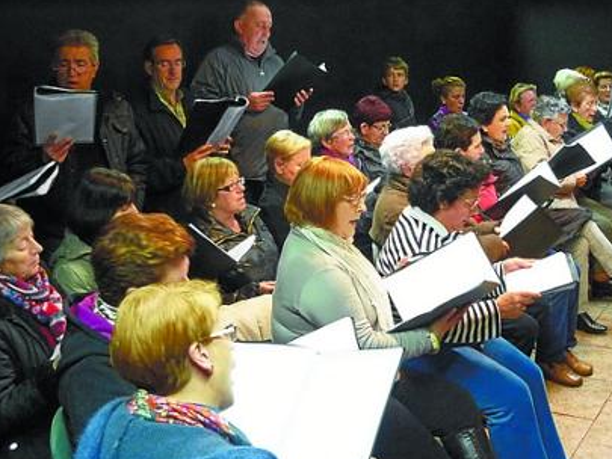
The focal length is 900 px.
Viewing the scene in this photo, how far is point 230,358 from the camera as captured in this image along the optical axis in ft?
5.74

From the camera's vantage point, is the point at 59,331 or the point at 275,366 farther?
the point at 59,331

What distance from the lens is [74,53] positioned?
3.64 m

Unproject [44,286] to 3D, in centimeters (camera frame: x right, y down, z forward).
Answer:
(-74, 16, 261)

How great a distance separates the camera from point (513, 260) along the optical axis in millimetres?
3355

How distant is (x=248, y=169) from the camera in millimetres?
4517

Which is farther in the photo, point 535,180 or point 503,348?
point 535,180

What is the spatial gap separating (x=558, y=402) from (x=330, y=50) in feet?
9.99

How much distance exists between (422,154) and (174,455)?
2.49 meters

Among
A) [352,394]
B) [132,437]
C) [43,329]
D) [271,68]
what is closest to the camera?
[132,437]

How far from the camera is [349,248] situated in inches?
108

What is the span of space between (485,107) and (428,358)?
2.32 meters

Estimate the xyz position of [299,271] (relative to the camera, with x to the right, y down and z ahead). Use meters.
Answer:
(-0.02, 0.12, 2.65)

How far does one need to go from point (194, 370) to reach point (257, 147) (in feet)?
9.42

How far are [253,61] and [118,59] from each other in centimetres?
73

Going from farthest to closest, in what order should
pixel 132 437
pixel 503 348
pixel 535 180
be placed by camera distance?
pixel 535 180
pixel 503 348
pixel 132 437

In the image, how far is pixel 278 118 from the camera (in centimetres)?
451

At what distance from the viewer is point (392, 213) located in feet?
12.1

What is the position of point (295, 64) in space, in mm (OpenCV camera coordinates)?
(-49, -785, 4295)

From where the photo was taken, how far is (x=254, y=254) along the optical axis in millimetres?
3654

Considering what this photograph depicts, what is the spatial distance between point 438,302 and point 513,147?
2958 mm

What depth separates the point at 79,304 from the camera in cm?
222

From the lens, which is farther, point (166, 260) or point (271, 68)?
point (271, 68)
